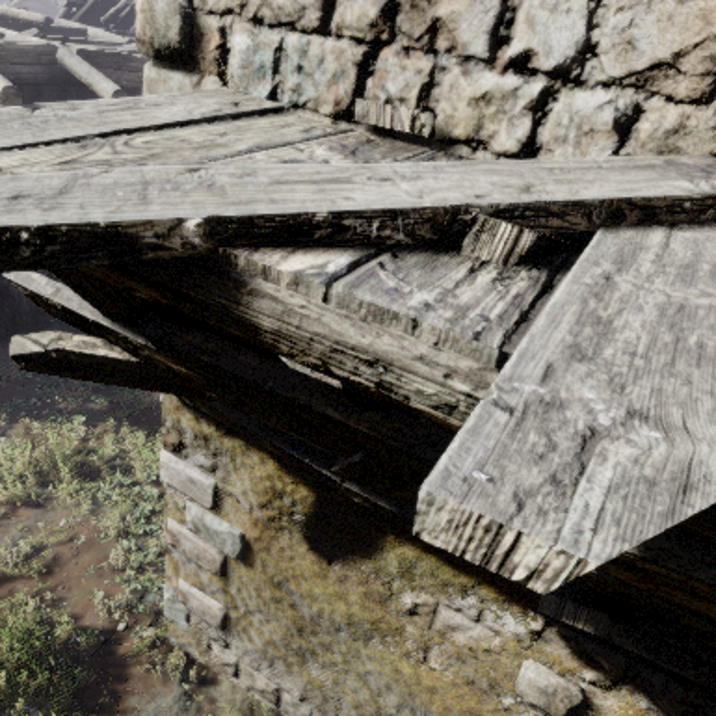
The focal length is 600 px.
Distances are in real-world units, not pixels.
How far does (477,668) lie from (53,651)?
5.13 meters

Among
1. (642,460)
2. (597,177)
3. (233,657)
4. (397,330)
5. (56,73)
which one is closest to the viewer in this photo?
(642,460)

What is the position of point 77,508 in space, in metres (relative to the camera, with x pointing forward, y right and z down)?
(8.93, -4.33, 2.32)

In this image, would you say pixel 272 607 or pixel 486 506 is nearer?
pixel 486 506

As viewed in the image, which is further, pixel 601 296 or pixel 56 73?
pixel 56 73

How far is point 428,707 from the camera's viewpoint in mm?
5302

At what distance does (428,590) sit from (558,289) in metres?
3.67

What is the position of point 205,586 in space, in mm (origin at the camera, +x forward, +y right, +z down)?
(6299, -1648, 2460)

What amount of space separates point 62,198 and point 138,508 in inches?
327

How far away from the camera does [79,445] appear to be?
10.8m

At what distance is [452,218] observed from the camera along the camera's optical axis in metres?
1.91

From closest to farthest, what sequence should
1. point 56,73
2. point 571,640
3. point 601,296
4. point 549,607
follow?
point 601,296 → point 549,607 → point 571,640 → point 56,73

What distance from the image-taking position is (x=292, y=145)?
9.54 feet

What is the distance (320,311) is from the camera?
5.31 ft

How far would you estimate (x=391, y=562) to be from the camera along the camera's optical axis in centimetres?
479

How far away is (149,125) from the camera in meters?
2.75

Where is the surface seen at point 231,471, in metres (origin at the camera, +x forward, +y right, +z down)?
(5.30, -1.15, 1.02)

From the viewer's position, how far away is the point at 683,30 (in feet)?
8.66

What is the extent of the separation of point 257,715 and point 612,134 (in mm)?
6686

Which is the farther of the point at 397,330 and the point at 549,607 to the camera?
the point at 549,607

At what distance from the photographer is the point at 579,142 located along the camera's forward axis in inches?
118

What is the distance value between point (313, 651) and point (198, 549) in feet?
5.01

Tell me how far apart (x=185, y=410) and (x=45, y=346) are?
5.39 feet
